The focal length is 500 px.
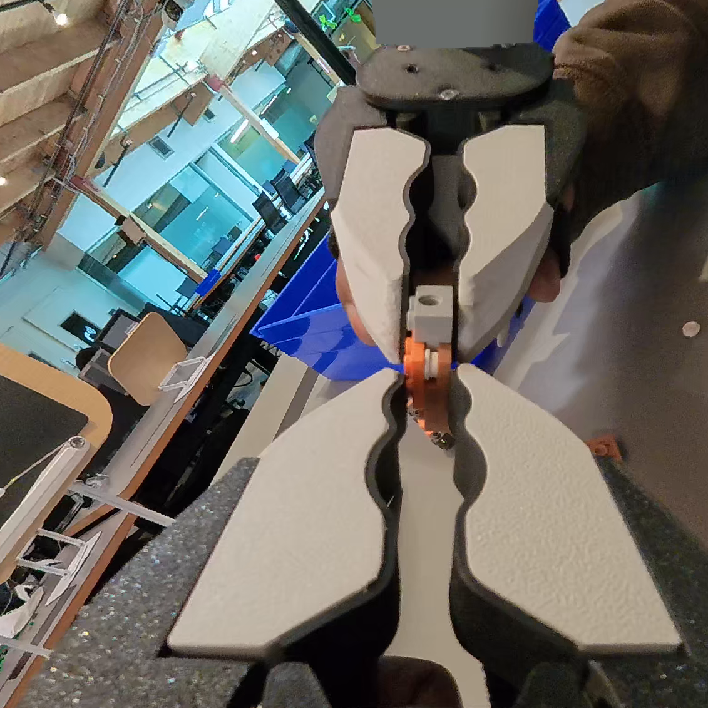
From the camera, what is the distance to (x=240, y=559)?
0.075 meters

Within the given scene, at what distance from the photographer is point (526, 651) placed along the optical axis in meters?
0.060

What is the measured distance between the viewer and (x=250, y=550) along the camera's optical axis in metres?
0.076

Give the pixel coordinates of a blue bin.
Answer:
[307,328]

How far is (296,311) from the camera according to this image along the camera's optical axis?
599 mm

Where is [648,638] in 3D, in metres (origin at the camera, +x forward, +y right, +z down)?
(0.056, 0.037, 0.036)

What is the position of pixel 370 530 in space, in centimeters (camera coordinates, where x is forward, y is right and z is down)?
(7.7, 0.3, 2.8)

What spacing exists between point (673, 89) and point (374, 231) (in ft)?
0.744

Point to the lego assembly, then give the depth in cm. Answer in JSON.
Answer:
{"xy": [429, 361], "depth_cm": 12.6}

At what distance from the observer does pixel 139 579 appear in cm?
7.4

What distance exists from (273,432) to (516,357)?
15.33 inches

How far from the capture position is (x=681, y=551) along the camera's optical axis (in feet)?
0.218

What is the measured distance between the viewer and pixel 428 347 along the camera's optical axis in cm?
12.9

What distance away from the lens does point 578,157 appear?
160 mm
